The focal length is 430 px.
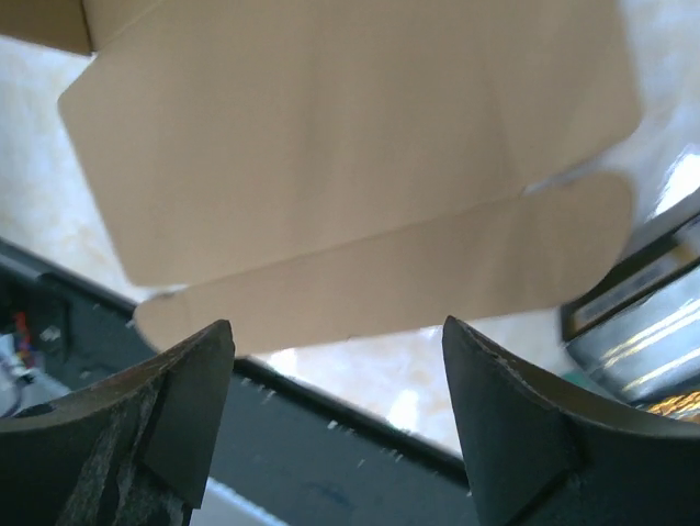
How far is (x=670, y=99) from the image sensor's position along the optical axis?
183 millimetres

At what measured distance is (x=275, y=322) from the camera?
308 millimetres

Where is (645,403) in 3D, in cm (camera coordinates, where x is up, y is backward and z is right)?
(-5.8, -17.6, 12.3)

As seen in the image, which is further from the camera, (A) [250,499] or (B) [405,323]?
(A) [250,499]

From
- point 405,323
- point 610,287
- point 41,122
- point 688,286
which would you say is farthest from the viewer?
point 41,122

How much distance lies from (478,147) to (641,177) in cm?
7.4

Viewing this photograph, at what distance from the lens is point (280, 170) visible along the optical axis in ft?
0.895

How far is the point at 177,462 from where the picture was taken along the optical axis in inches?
3.76

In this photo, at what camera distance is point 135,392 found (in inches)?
3.22

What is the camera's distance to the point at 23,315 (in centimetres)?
43.3

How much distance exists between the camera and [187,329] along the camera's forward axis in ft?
1.134

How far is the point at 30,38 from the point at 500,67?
0.295 meters

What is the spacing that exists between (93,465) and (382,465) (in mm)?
266

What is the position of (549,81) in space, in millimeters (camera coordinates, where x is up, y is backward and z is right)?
(85, -200, 93)

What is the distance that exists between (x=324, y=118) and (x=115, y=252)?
227 mm

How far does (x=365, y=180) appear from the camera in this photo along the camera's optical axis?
250 millimetres

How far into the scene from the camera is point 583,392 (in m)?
0.086

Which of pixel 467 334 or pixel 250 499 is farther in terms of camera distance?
pixel 250 499

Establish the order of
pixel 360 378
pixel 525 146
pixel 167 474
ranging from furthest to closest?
pixel 360 378, pixel 525 146, pixel 167 474

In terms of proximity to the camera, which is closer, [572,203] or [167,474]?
[167,474]

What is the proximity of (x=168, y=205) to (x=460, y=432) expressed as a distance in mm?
274

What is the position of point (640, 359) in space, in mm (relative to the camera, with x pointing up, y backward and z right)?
(-39, -170, 116)

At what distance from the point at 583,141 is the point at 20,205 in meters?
0.468
